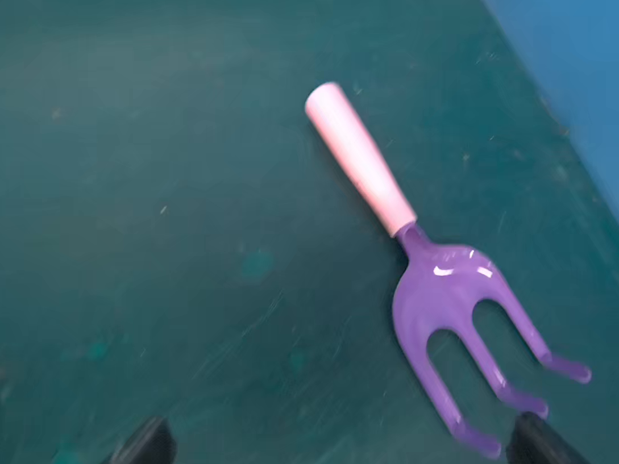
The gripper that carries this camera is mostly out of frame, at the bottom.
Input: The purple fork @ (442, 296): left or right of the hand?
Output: right
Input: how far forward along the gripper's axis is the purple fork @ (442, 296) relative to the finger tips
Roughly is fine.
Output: ~5 inches
